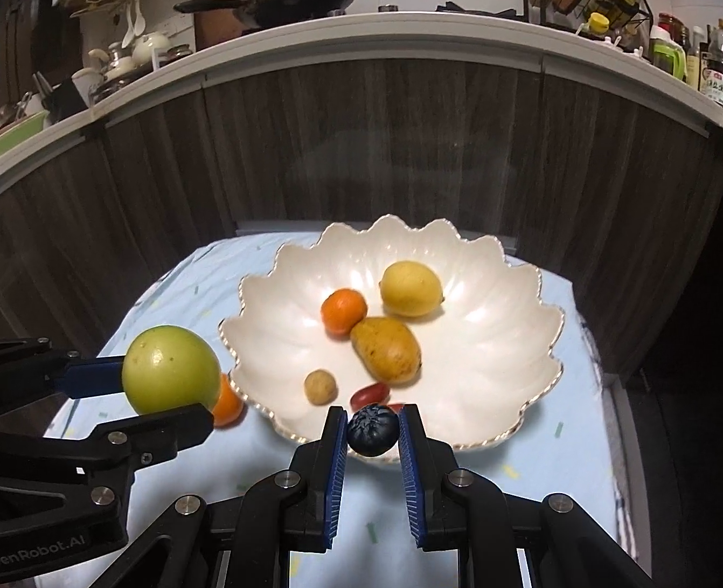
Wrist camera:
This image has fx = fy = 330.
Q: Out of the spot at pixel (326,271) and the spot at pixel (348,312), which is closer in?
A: the spot at pixel (348,312)
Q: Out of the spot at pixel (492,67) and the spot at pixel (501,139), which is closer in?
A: the spot at pixel (492,67)
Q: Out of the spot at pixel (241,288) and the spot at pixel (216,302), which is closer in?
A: the spot at pixel (241,288)
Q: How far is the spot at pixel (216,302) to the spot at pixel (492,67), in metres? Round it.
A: 0.52 m
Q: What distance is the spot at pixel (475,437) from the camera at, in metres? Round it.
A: 0.19 m
